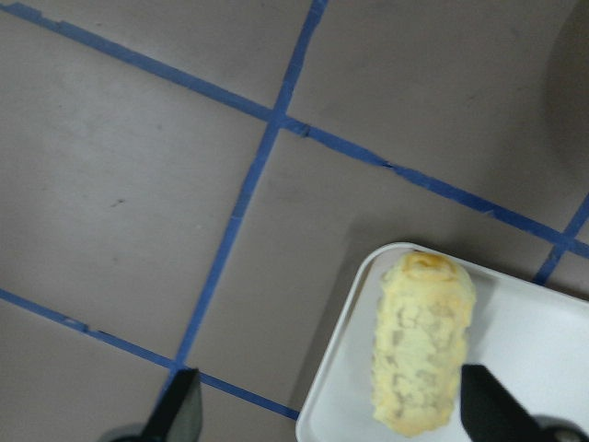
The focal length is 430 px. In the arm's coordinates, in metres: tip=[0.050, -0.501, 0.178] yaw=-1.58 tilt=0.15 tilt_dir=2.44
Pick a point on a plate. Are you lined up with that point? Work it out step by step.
Plate: pixel (528, 331)
Going straight down, the gripper lands at: (333, 242)
Error right in the picture: about 0.156 m
Error up in the picture: about -0.074 m
Picture right, in the arm's axes = (cos(yaw), sin(yaw)) = (cos(-1.58), sin(-1.58)) = (-0.009, -1.000)
Picture up, in the arm's axes = (-sin(yaw), cos(yaw)) = (1.000, -0.009)
Move = error right * picture right + error up * picture up = 0.156 * (-0.009, -1.000) + (-0.074) * (1.000, -0.009) = (-0.075, -0.155) m
Target = tip + move = (0.050, -0.501) + (-0.075, -0.155) = (-0.025, -0.656) m
Length of the move = sqrt((-0.075)^2 + (-0.155)^2) = 0.172 m
Lined up (within 0.02 m)? 0.172 >= 0.02, so no
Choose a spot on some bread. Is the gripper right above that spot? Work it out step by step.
Bread: pixel (426, 304)
Going straight down, the gripper lands at: (333, 242)
Error right in the picture: about 0.064 m
Error up in the picture: about -0.030 m
Picture right, in the arm's axes = (cos(yaw), sin(yaw)) = (cos(-1.58), sin(-1.58)) = (-0.009, -1.000)
Picture up, in the arm's axes = (-sin(yaw), cos(yaw)) = (1.000, -0.009)
Move = error right * picture right + error up * picture up = 0.064 * (-0.009, -1.000) + (-0.030) * (1.000, -0.009) = (-0.031, -0.064) m
Target = tip + move = (0.050, -0.501) + (-0.031, -0.064) = (0.019, -0.565) m
Length of the move = sqrt((-0.031)^2 + (-0.064)^2) = 0.071 m
Lined up (within 0.02 m)? 0.071 >= 0.02, so no
